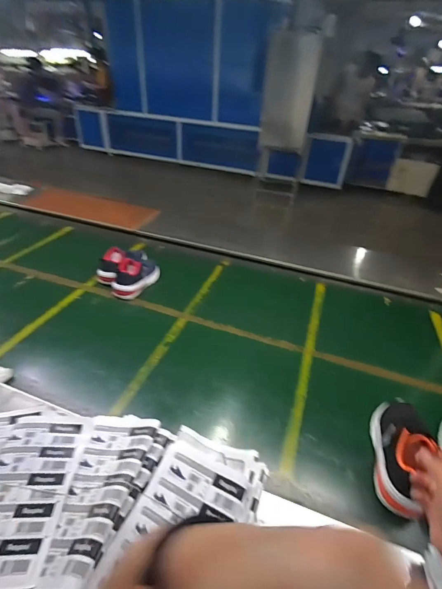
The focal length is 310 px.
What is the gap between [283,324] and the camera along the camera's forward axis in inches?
35.49

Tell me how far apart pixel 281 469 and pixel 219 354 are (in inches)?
11.59

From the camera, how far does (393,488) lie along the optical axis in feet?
1.672

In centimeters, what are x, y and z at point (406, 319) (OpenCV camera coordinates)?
(58.0, 7.7, 97.6)

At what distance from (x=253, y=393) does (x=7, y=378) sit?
1.781 ft

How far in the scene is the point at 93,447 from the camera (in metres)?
0.534

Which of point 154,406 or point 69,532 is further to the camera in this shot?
point 154,406

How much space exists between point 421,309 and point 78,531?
1.010 m

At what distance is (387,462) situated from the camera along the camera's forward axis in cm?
55.3

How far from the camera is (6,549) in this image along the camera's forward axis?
413 mm

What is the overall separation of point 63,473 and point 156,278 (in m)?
0.635

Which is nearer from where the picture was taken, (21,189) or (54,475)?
(54,475)

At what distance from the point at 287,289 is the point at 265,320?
0.175 m

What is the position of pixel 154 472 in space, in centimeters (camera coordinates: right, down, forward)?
(-10.5, 28.1, 49.1)

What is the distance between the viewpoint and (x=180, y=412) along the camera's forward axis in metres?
0.656

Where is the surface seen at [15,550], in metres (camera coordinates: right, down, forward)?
(-0.273, 0.339, 0.413)

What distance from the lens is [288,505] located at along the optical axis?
1.632ft

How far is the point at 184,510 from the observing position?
0.449 meters

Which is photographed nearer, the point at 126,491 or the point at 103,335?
the point at 126,491

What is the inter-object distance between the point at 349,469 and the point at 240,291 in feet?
1.926

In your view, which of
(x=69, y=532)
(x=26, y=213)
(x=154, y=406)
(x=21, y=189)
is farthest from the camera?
(x=21, y=189)

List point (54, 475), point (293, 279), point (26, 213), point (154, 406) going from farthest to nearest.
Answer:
point (26, 213) → point (293, 279) → point (154, 406) → point (54, 475)

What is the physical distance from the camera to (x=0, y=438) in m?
0.559
